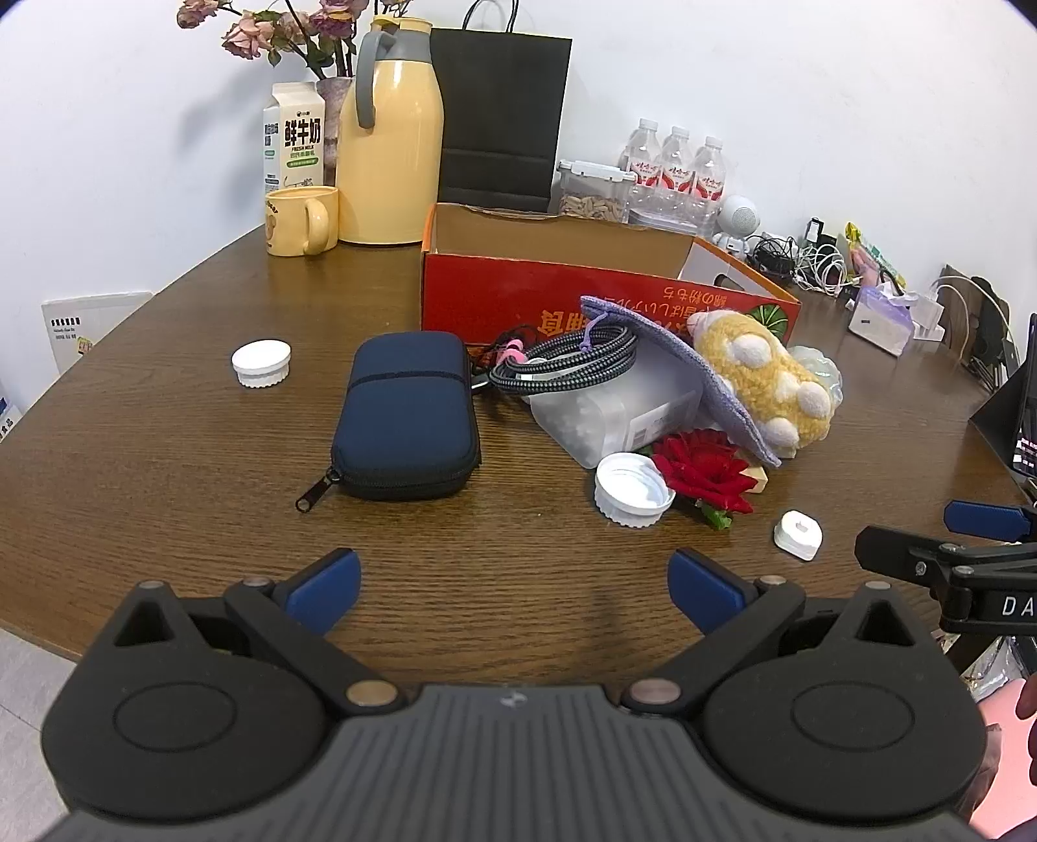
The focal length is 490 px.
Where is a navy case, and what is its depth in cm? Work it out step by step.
Position in the image: (408, 434)
Endpoints: (338, 422), (473, 410)
Span in the image = sqrt((473 - 338)**2 + (422 - 410)**2) = 136 px
Actual span ~ 6.8 cm
Distance = focal length * actual span / span in the image = 490 * 6.8 / 136 = 24.5 cm
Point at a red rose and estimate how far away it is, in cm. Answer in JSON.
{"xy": [697, 463], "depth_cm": 22.8}
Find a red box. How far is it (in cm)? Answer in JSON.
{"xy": [494, 270], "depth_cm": 32.3}
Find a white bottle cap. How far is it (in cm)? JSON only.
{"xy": [260, 363], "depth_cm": 27.8}
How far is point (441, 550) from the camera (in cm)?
20.3
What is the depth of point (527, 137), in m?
0.615
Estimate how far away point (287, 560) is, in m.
0.186
